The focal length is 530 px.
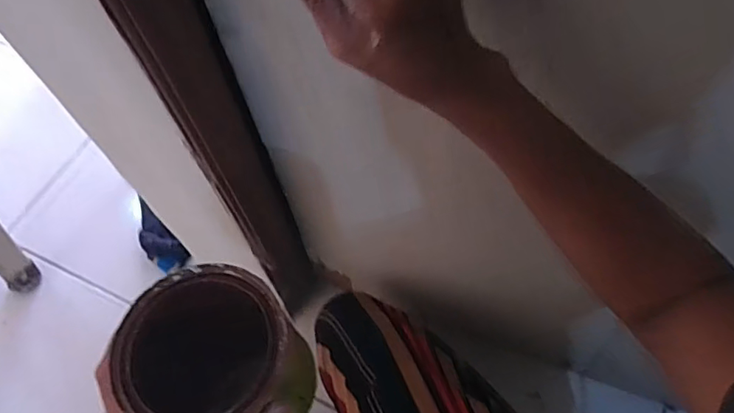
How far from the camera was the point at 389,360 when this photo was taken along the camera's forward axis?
2.131 feet

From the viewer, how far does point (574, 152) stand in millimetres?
321

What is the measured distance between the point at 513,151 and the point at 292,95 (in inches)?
9.29

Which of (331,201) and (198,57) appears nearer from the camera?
(198,57)

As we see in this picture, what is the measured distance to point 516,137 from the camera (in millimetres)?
321

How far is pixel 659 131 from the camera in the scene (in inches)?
14.10

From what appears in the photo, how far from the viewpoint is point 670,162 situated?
0.378 meters

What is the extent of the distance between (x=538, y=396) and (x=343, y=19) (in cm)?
75.1

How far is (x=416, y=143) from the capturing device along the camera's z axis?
48.4 cm

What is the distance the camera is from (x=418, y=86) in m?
0.291

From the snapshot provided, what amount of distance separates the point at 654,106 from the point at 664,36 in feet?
0.163

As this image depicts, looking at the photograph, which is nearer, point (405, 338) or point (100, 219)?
point (405, 338)

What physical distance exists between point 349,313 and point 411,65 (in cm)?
49.9

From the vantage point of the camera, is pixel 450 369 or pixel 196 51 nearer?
pixel 196 51

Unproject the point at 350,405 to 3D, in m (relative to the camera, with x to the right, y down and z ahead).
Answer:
(-0.019, 0.243, 0.649)

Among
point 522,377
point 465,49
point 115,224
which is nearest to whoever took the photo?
point 465,49

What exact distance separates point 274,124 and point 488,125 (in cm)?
28.2

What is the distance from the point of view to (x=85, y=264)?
982 millimetres

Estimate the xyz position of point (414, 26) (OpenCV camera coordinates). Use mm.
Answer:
(25, -92, 272)

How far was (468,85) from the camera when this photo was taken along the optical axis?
0.306m

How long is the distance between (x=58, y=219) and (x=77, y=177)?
3.63 inches

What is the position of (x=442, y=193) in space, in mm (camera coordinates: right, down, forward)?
(78, -14, 542)

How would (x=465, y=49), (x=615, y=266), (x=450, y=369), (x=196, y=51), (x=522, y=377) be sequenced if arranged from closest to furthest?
(x=465, y=49)
(x=615, y=266)
(x=196, y=51)
(x=450, y=369)
(x=522, y=377)
